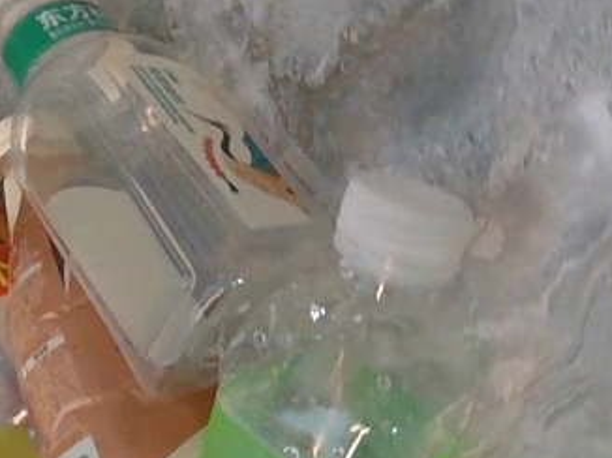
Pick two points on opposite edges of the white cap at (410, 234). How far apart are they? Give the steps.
True size: about 3.1 cm
Opposite edges: (341, 209), (463, 253)
Size in pixels = sqrt((463 - 341)^2 + (253 - 209)^2) = 130 px
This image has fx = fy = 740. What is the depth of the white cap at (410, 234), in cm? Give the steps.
Depth = focal length * true size / size in pixels = 740 * 3.1 / 130 = 17.6 cm
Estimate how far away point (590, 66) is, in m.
0.185
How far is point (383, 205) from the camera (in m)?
0.170
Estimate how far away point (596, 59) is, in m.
0.184
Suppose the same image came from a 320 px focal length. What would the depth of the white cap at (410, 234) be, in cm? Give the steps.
Depth = focal length * true size / size in pixels = 320 * 3.1 / 130 = 7.6 cm
